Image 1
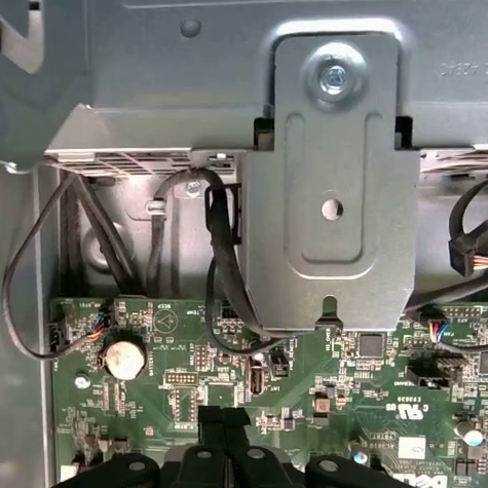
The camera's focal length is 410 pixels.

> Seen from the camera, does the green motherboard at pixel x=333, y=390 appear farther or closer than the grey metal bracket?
Farther
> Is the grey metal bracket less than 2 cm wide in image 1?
No
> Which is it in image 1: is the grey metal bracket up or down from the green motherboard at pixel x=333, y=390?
Up
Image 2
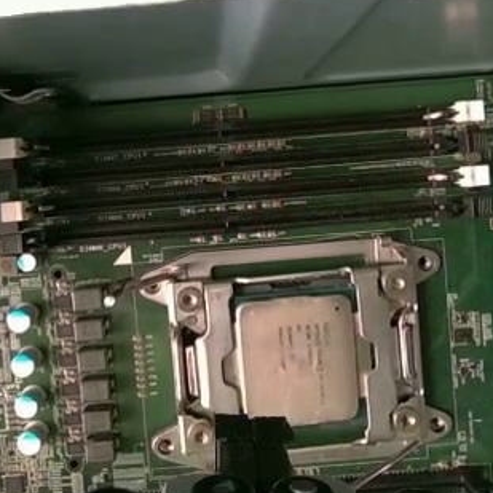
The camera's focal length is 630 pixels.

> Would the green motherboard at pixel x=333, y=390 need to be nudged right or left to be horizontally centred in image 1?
Left
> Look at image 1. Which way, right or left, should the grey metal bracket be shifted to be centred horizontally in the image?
Left
